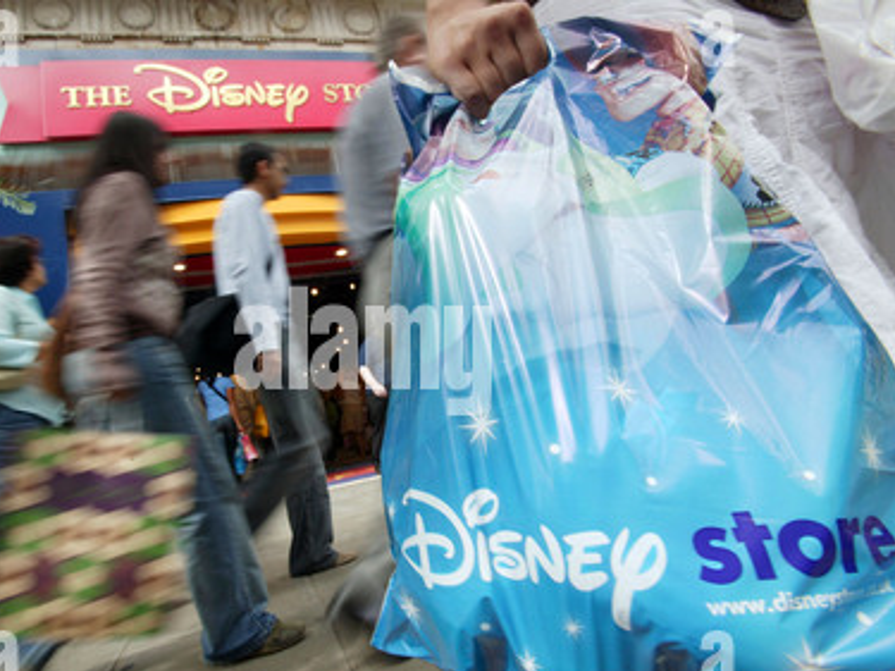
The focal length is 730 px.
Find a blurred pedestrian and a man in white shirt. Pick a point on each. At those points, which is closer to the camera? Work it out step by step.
Blurred pedestrian: pixel (156, 380), depth ≈ 225.6 cm
Man in white shirt: pixel (273, 340), depth ≈ 271.3 cm
Comparison: 225.6 < 271.3
Answer: blurred pedestrian
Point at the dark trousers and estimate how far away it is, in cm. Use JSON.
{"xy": [294, 478], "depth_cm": 271.7}
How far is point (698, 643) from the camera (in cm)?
134.3
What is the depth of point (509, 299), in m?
1.536
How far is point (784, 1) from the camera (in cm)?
162.1
